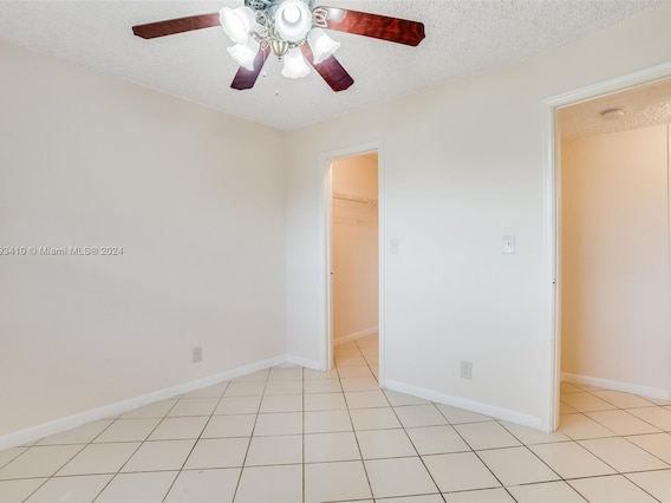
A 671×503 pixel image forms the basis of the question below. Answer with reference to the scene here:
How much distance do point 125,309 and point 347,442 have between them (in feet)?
5.83

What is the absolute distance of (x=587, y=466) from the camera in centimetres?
174

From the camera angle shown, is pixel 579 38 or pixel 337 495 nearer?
pixel 337 495

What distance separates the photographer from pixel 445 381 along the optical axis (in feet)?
8.27

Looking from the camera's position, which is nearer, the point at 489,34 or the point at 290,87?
the point at 489,34

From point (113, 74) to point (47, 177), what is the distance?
0.83m

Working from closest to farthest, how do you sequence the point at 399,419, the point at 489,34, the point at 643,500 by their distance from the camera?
the point at 643,500, the point at 489,34, the point at 399,419

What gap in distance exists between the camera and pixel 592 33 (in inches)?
74.1

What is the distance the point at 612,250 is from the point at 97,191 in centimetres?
396

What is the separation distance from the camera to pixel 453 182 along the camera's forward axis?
96.9 inches

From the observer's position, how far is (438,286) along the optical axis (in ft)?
8.35

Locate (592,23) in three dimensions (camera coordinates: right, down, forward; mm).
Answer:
(1379, -1224, 1793)

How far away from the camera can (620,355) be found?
2736mm

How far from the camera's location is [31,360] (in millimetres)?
2140

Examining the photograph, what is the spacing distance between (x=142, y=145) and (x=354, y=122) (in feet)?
5.52

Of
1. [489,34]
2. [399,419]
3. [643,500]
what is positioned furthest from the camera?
[399,419]

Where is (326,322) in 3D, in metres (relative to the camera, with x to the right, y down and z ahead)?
(-0.08, 0.68, 3.29)

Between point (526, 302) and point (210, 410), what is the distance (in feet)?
7.46

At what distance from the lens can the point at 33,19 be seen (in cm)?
189

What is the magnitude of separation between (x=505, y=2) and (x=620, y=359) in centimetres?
280

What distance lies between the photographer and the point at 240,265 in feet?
10.5

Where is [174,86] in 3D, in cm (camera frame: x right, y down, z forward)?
(-119, -122, 261)

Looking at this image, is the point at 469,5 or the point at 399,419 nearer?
the point at 469,5
